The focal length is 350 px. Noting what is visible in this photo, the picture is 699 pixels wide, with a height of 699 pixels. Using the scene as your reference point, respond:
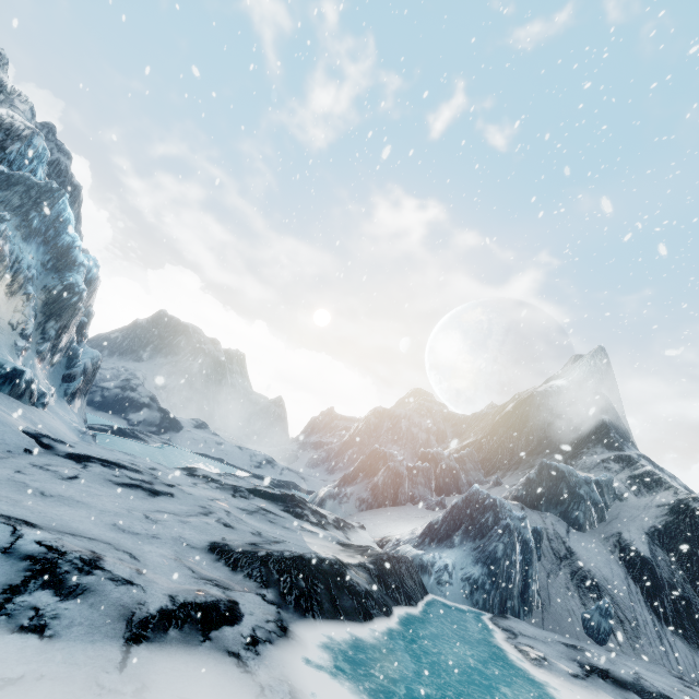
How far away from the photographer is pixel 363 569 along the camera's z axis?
13.7m

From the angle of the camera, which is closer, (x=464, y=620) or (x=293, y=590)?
(x=293, y=590)

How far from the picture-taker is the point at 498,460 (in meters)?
41.7

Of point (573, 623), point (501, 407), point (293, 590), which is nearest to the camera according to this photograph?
point (293, 590)

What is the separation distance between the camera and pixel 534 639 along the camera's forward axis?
14.4 m

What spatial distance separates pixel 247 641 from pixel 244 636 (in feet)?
0.50

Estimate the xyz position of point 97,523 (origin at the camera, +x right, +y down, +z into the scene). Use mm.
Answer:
(-6967, 4821, 9672)

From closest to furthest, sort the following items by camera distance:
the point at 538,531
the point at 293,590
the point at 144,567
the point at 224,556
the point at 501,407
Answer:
the point at 144,567
the point at 293,590
the point at 224,556
the point at 538,531
the point at 501,407

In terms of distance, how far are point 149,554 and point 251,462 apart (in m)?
46.2

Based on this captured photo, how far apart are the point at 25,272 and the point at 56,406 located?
27.4ft

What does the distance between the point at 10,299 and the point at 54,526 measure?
18962mm

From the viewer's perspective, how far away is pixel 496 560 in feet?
63.0

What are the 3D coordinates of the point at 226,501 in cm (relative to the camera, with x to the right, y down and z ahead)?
(-652, 809, 1855)

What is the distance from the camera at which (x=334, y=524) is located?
75.7 ft

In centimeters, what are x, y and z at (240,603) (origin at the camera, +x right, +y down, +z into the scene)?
(-248, 579, 796)

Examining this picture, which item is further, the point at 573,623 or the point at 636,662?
the point at 573,623

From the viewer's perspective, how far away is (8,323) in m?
19.9

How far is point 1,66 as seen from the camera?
1077 inches

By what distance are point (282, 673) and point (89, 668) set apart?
3220mm

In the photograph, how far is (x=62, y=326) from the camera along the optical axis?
23484 millimetres

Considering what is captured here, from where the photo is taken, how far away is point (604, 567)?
21047 mm

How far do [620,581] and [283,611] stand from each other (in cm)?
2193
